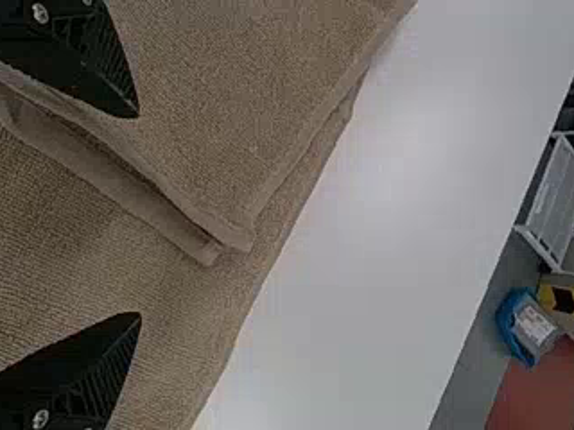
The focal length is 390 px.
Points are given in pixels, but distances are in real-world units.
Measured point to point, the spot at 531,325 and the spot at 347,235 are 180 centimetres apart.
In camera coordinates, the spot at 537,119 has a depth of 41 centimetres.
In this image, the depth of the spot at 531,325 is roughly 169 centimetres.
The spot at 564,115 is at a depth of 195 centimetres.
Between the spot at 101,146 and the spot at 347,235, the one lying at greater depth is the spot at 347,235.
